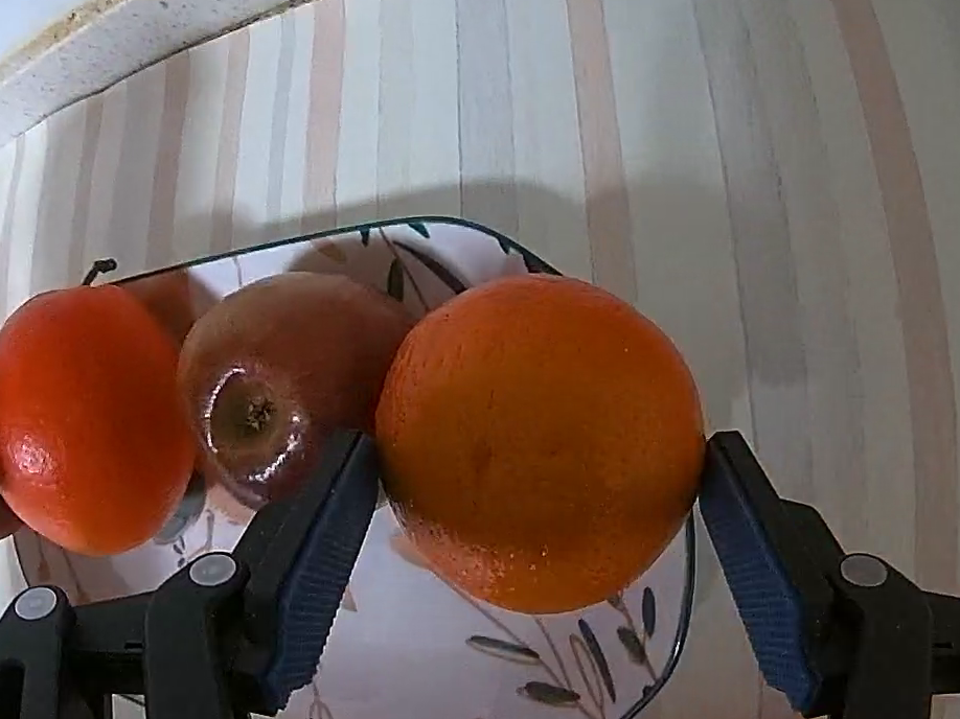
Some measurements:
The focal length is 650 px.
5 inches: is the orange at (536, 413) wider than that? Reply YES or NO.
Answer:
NO
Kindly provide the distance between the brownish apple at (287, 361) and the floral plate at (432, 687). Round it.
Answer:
4 inches
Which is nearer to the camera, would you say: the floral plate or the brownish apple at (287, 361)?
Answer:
The brownish apple
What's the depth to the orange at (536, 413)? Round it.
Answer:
4 inches
